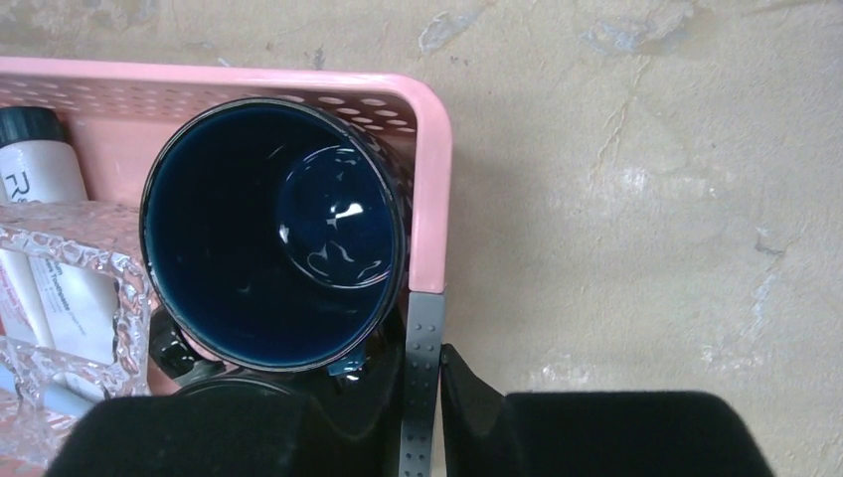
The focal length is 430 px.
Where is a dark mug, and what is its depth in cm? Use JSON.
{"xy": [276, 199], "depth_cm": 18.6}
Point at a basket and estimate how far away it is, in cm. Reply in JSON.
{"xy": [54, 231], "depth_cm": 16.1}
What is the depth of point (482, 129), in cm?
20.6
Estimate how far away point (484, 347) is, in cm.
21.7
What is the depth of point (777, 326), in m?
0.19
